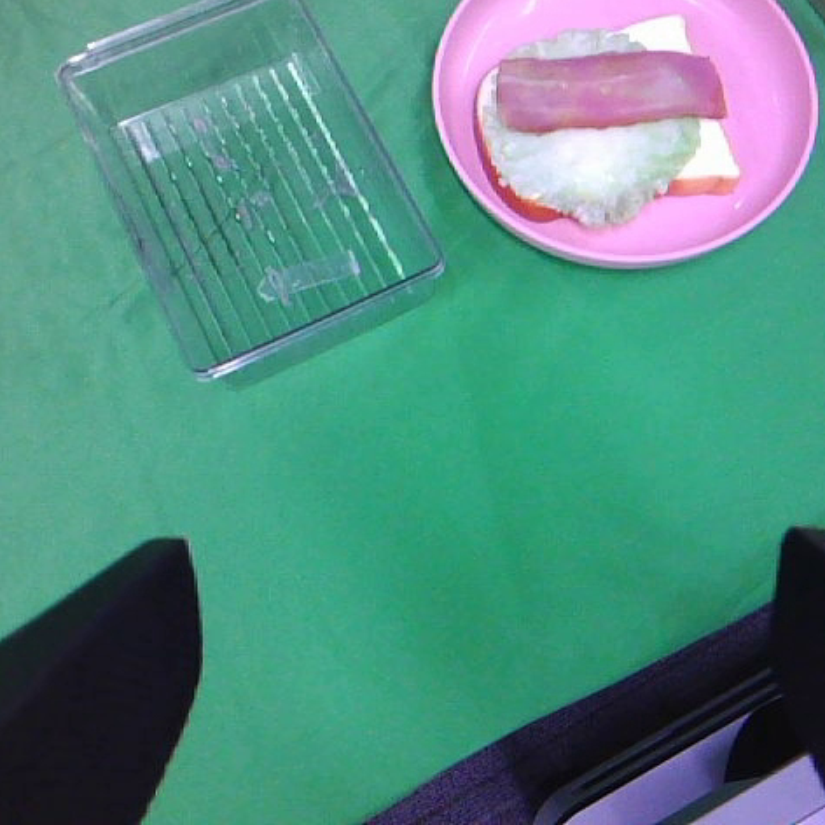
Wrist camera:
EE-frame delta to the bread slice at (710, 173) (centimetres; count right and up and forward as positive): 13, 0, 37
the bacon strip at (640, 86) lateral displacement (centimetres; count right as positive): 9
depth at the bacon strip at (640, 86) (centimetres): 47
